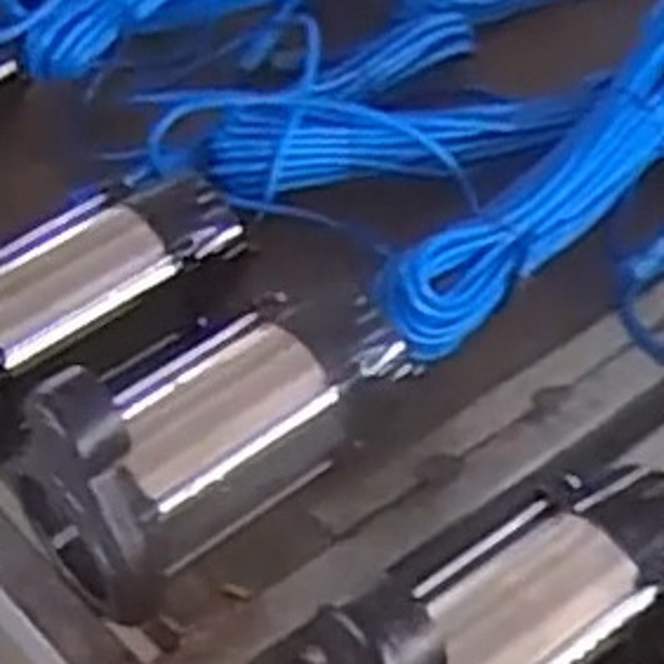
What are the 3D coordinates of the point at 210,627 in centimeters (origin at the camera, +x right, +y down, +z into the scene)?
(-6.9, 16.8, 76.4)

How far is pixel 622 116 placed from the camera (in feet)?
3.19

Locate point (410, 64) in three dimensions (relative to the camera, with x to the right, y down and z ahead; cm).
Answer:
(6.2, -21.2, 112.5)

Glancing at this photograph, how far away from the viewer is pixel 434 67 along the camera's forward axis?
1.12 meters

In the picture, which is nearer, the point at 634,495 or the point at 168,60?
the point at 634,495

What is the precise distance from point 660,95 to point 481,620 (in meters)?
0.47

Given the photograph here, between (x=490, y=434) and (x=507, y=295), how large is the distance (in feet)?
0.34

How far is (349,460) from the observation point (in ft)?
2.75

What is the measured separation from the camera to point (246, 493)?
0.81 m

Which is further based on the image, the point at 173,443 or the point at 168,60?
the point at 168,60

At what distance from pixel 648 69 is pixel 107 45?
0.42 meters

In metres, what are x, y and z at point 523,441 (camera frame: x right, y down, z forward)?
(0.119, 0.069, 0.861)

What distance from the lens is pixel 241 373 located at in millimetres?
800

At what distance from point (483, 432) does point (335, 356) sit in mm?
122

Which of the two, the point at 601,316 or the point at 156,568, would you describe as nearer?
the point at 156,568

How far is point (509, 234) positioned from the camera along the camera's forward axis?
0.91 m

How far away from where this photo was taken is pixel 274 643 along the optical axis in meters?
0.75

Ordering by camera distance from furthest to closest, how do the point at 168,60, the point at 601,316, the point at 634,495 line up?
the point at 168,60
the point at 601,316
the point at 634,495

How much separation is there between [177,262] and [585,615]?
36.2 centimetres

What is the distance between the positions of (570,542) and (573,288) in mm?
270

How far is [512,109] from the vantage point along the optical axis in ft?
3.37

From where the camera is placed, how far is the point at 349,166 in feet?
3.31

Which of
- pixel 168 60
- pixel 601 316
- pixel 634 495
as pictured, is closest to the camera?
pixel 634 495
